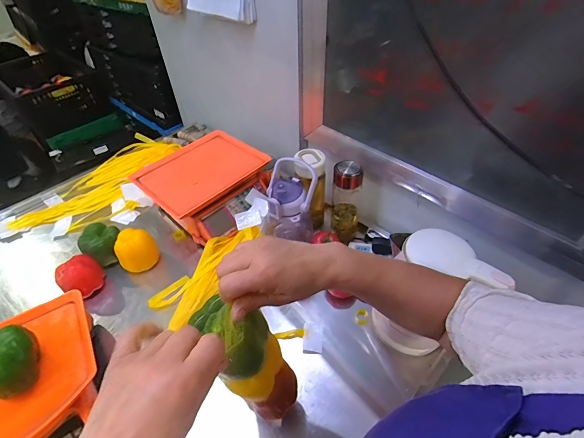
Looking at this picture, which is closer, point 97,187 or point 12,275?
point 12,275

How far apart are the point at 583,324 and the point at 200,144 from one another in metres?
0.905

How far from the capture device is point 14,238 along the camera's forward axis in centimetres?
86.0

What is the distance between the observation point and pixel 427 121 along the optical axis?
735mm

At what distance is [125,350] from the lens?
27.4 centimetres

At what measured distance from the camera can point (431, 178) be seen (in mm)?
628

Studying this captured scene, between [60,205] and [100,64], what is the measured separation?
3.321ft

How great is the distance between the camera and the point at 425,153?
2.856ft

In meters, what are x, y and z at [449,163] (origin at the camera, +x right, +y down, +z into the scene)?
(0.414, -0.145, 0.841)

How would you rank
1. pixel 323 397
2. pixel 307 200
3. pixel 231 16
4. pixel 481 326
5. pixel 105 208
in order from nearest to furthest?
1. pixel 481 326
2. pixel 323 397
3. pixel 307 200
4. pixel 231 16
5. pixel 105 208

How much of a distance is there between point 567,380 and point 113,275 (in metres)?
0.872

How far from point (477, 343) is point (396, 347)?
12.87 inches

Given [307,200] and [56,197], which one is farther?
[56,197]

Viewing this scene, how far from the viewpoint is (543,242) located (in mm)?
541

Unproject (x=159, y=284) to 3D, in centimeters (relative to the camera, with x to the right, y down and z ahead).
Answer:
(-32.2, 16.0, 77.8)

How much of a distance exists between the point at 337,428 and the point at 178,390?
40.3 centimetres

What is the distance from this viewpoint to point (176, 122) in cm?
144.9

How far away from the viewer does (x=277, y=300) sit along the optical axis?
0.339 meters

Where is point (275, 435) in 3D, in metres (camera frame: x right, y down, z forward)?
(-0.027, 0.353, 0.522)

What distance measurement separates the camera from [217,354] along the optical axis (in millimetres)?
272

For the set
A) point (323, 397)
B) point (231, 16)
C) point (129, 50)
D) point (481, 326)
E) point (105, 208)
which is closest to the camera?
point (481, 326)

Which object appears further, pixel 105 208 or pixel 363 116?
pixel 105 208

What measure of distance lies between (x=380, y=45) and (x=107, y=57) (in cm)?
149.6
